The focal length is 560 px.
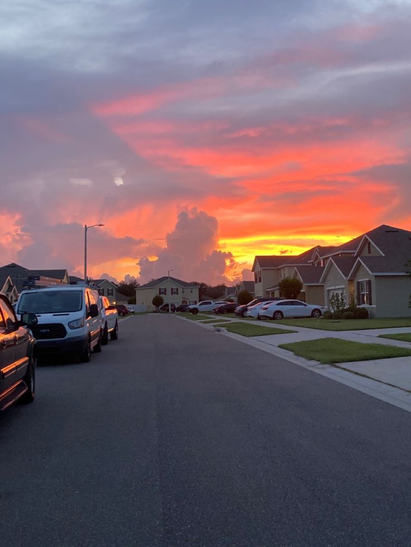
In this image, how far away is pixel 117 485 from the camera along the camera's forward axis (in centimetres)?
511

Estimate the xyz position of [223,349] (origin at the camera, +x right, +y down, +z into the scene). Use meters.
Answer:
(0.57, 2.46, 18.22)

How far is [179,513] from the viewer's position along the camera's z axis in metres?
4.45

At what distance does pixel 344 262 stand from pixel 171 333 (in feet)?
61.5

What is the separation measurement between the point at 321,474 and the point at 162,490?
1.52 metres

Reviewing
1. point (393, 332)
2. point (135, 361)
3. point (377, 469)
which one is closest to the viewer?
point (377, 469)

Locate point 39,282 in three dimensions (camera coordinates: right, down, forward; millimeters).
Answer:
(-5063, 289, 17109)

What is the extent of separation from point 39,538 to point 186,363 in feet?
33.1

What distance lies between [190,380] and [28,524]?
698 cm

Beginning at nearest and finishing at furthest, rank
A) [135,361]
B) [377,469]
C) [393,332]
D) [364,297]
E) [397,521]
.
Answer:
[397,521]
[377,469]
[135,361]
[393,332]
[364,297]

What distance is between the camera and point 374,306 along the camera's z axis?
115 feet

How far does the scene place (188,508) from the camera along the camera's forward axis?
179 inches

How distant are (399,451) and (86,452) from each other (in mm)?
3432

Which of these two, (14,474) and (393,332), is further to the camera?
(393,332)

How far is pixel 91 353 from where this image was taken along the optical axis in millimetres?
17297

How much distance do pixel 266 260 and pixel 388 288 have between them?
36.5m

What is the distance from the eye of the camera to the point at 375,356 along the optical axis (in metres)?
13.3

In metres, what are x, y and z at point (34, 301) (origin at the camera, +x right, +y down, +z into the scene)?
(-4.80, 0.78, 15.76)

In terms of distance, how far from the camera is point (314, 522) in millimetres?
4262

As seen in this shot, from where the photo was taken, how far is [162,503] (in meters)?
4.67

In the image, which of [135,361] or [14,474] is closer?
[14,474]

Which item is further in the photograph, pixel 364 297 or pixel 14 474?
pixel 364 297

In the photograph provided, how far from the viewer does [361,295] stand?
122 feet
